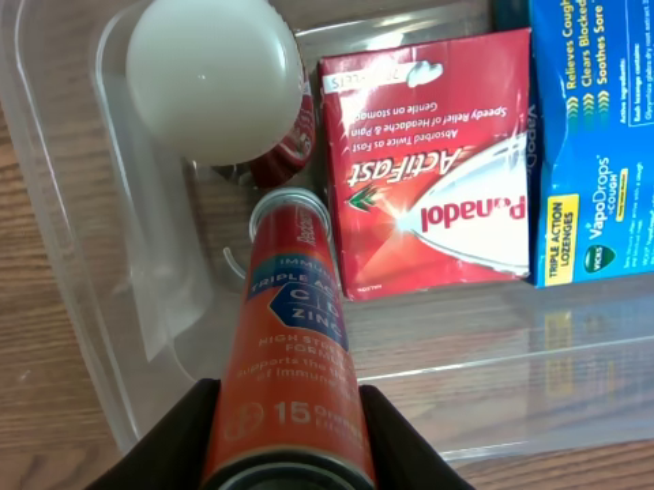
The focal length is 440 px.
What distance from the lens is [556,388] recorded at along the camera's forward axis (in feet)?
0.759

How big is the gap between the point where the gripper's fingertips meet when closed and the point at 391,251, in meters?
0.084

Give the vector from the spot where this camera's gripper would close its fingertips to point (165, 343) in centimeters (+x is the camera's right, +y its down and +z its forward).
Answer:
(-6.9, 1.4, 11.4)

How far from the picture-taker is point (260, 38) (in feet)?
0.228

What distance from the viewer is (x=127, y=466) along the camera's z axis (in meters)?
0.057

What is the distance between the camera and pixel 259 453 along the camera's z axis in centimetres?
6.2

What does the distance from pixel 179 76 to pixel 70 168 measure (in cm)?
14.2

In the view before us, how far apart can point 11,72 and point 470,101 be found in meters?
0.179

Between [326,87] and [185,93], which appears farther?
[326,87]

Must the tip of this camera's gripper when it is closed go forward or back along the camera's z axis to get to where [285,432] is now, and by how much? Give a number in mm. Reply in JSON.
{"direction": "back", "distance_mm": 29}

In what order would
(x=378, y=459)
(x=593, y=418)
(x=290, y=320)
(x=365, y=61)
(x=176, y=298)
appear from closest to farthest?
(x=378, y=459), (x=290, y=320), (x=365, y=61), (x=176, y=298), (x=593, y=418)

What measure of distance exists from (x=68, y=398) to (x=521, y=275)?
219 mm

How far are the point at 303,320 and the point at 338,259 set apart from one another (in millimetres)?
75

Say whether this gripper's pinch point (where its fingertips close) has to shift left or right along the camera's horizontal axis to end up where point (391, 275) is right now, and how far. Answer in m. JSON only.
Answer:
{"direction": "right", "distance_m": 0.034}

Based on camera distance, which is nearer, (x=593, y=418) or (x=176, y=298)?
(x=176, y=298)

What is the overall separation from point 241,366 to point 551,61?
14.1 centimetres

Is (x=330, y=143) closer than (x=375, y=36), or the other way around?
(x=330, y=143)

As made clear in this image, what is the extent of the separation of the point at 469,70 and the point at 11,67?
177 millimetres

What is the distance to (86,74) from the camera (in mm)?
172

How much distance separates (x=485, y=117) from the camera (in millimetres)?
155

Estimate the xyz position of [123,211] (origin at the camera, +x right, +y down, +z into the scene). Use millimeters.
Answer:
(-91, -15, 189)

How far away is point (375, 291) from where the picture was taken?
6.65 inches

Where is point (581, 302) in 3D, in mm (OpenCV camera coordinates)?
(118, 27, 218)

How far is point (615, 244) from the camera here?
0.560 ft

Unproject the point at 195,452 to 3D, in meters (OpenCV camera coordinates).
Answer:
(-0.021, 0.033, 0.068)

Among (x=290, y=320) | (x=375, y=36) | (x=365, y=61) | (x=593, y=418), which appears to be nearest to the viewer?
(x=290, y=320)

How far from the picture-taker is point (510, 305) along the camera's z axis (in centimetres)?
21.6
